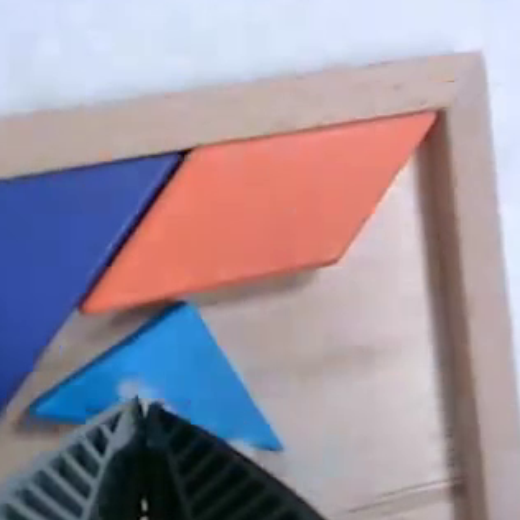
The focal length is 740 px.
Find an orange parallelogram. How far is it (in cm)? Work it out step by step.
Pixel: (265, 213)
Opposite edges: (244, 141), (272, 275)
Size in pixels = sqrt((272 - 244)**2 + (275 - 141)**2) = 137 px
Physical size ~ 2.5 cm
Distance = focal length * physical size / size in pixels = 740 * 2.5 / 137 = 13.5 cm
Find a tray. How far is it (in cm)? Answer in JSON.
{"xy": [474, 311], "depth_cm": 15.0}
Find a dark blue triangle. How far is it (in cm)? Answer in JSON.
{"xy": [2, 269], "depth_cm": 12.8}
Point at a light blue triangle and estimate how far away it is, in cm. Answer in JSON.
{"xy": [176, 367], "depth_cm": 14.0}
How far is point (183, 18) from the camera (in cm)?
14.3
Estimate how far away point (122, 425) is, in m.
0.12
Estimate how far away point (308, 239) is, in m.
0.14
